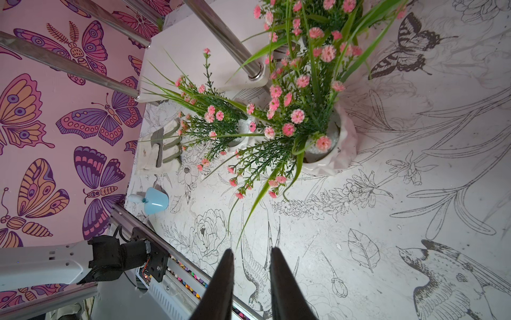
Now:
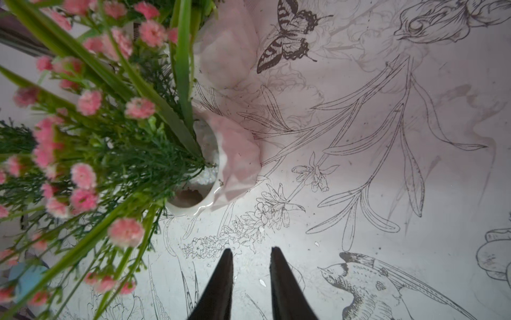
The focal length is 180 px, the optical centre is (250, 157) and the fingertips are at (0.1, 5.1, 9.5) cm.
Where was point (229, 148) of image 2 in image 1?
[348, 128]
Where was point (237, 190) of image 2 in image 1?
[341, 163]
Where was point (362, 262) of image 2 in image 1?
[445, 252]
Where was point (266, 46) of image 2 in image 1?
[381, 58]
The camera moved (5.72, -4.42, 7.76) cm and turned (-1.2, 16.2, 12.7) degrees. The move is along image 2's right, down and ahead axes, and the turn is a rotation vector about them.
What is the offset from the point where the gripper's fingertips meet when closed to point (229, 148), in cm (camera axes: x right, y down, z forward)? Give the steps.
Match in image 1: (348, 128)
Lens distortion: small
Corrected for the turn = (348, 128) rotated by (1.2, -16.2, -12.7) degrees = (282, 113)
Disparity in x = 282 − 229 = 53 px
Pixels from centre = 282 − 250 = 32 px
Depth = (focal length × move right − pixels from centre × move ahead) / disparity = (180 × 5.72 − 32 × 7.76) / 53 = (1029.6 − 248.32) / 53 = 781.28 / 53 = 14.7 cm
Right of the camera = (x − centre x) × depth / focal length = (229 − 250) × 14.7 / 180 = -1.7 cm
Down from the camera = (y − centre y) × depth / focal length = (148 − 157) × 14.7 / 180 = -0.7 cm
From the fingertips = (right, down, depth) − fingertips = (-1.7, -0.7, 14.7) − (0.1, 5.1, 9.5) = (-1.8, -5.8, 5.2) cm
If I closed now, would that point be between the fingertips? no
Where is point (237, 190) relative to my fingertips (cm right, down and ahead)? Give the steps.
Match in image 1: (341, 163)
Lens distortion: small
Corrected for the turn = (341, 163) rotated by (1.2, -16.2, -12.7) degrees = (283, 146)
Disparity in x = 283 − 237 = 46 px
Pixels from centre = 283 − 250 = 33 px
Depth = (focal length × move right − pixels from centre × move ahead) / disparity = (180 × 5.72 − 33 × 7.76) / 46 = (1029.6 − 256.08) / 46 = 773.52 / 46 = 16.8 cm
Right of the camera ≈ -1.2 cm
Down from the camera ≈ 2.9 cm
From the fingertips = (right, down, depth) − fingertips = (-1.2, 2.9, 16.8) − (0.1, 5.1, 9.5) = (-1.3, -2.2, 7.3) cm
If I closed now, would that point be between the fingertips? no
